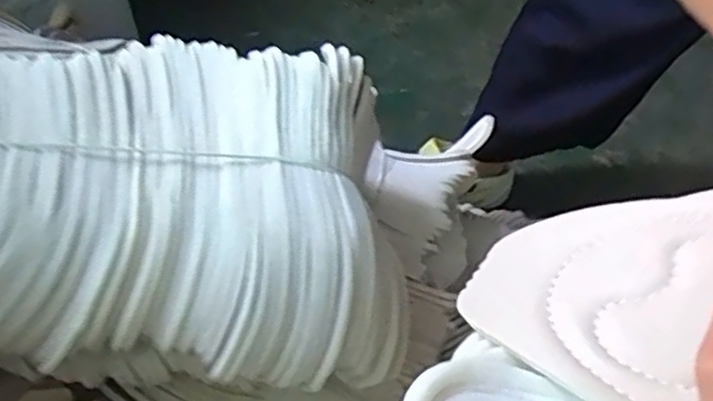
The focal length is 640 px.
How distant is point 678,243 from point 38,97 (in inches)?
16.12

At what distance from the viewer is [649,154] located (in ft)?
3.482

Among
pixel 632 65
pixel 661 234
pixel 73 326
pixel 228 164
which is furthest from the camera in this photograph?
pixel 632 65

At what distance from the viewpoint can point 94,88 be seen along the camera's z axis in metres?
0.448

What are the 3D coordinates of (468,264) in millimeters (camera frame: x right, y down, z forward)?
(120, 71, 703)

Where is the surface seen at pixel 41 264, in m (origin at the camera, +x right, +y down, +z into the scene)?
(-0.196, 0.039, 0.381)

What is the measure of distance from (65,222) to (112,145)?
0.065m

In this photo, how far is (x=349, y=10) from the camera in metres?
1.318

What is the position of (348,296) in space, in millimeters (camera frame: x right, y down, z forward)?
(-6, 64, 421)

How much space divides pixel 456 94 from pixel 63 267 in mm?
866

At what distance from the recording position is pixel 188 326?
405 millimetres

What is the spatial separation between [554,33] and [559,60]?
31 millimetres

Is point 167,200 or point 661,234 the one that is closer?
point 661,234

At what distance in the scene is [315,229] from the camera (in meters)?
0.423

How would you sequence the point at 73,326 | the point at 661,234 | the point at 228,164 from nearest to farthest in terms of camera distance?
the point at 661,234
the point at 73,326
the point at 228,164

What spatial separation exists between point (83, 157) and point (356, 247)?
196 millimetres

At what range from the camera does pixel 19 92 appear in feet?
1.440

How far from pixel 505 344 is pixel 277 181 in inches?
10.03

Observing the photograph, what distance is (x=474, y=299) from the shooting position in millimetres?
215

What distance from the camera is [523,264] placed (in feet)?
0.712

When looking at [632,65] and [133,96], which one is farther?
[632,65]

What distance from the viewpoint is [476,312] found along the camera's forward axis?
0.211 m
